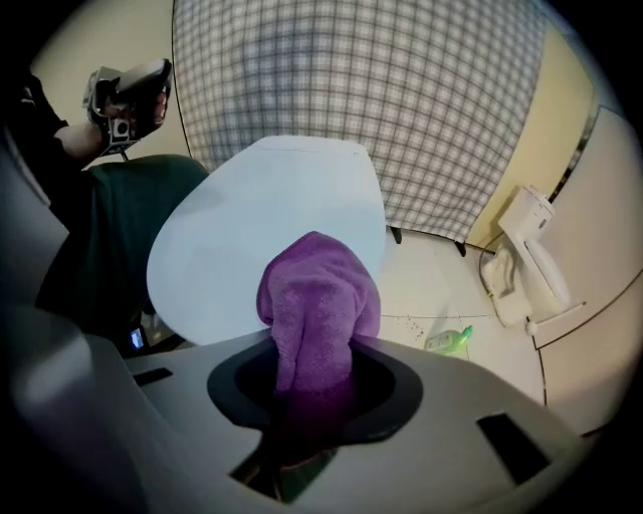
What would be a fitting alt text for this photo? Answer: A gripper holds a purple cloth over a white surface, with a checked fabric screen behind it and a person seated to the left.
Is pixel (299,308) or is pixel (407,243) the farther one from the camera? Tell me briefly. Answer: Pixel (407,243) is the more distant one.
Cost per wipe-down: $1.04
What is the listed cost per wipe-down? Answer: The listed cost per wipe-down is $1.04.
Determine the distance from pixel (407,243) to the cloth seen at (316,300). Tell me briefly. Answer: Close to 98.8cm.
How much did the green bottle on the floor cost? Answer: Can't tell from the photo.
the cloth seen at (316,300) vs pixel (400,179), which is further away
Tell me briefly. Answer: Probably pixel (400,179).
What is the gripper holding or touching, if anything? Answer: The gripper is holding a purple, fuzzy-looking cloth.
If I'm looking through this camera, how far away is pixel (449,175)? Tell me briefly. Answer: Maybe 60.2cm.
